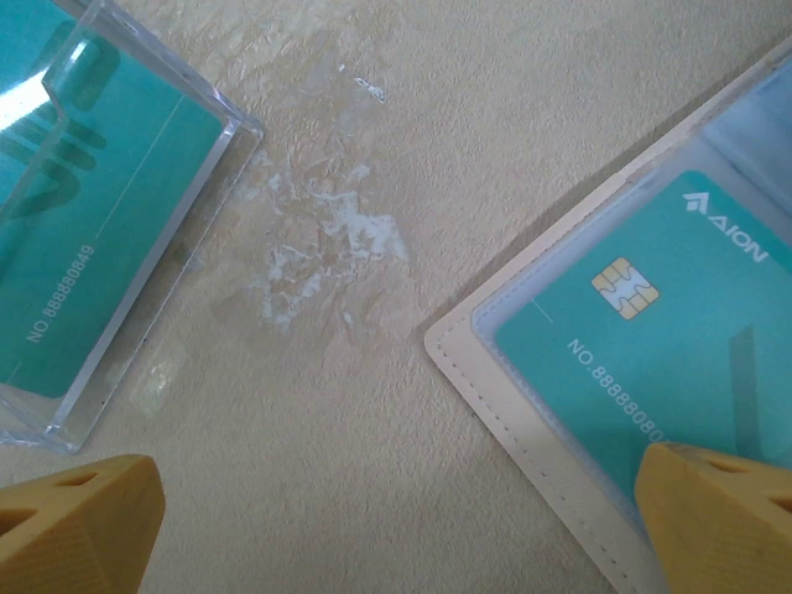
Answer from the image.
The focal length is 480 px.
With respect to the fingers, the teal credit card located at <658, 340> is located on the right.
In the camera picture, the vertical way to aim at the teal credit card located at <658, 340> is up.
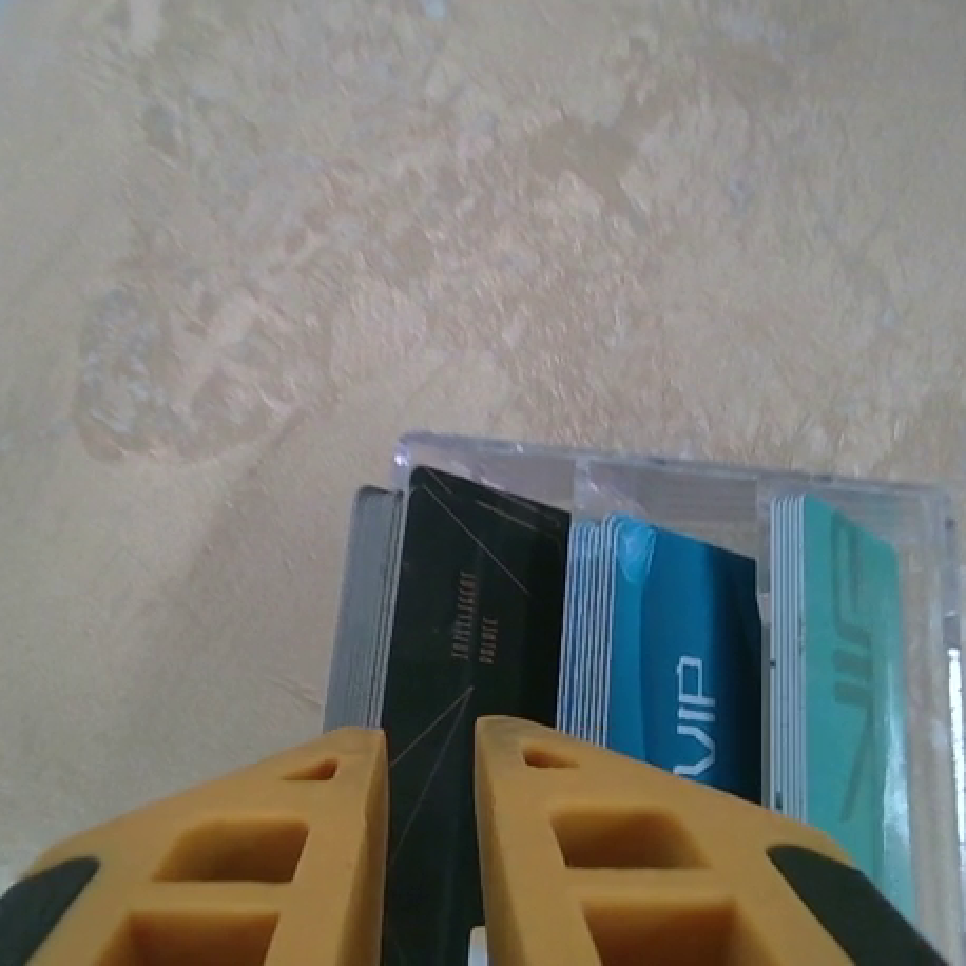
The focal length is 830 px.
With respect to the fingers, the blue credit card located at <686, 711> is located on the right.
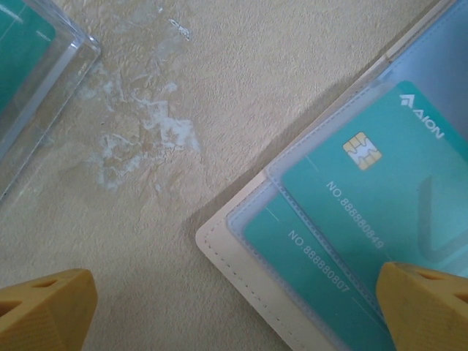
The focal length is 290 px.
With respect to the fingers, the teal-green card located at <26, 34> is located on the left.
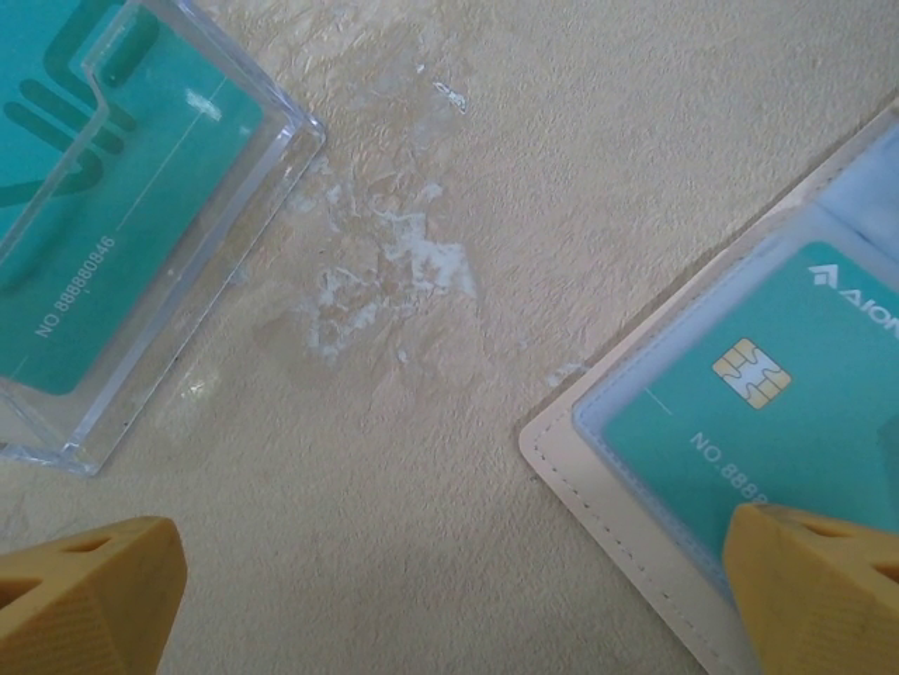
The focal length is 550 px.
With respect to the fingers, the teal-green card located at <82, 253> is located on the left.
